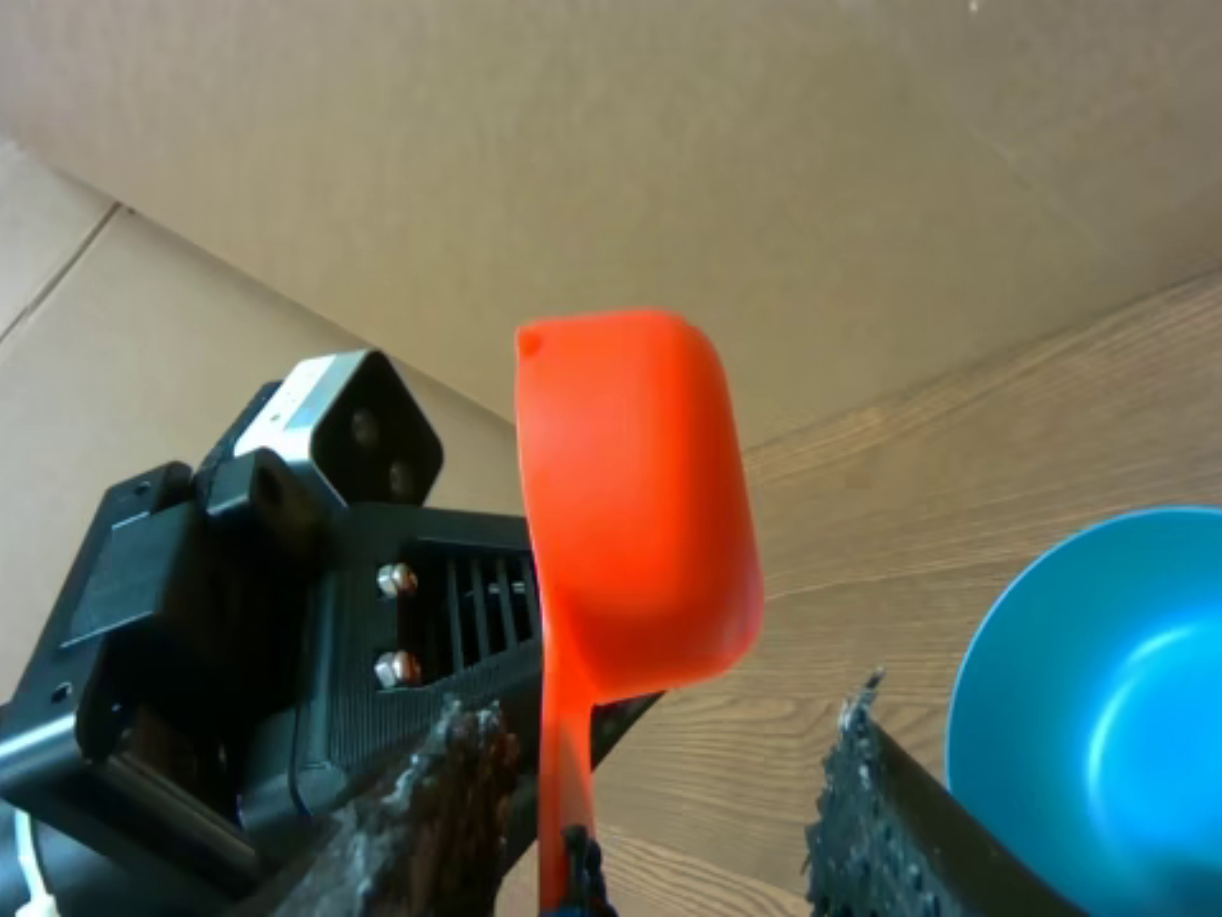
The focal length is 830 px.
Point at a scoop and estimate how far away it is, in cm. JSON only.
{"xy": [627, 444], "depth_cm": 10.4}
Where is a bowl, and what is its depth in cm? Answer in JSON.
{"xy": [1200, 747], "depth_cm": 32.3}
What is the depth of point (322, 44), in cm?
48.6
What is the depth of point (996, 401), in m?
0.56
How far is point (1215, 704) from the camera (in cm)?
32.3
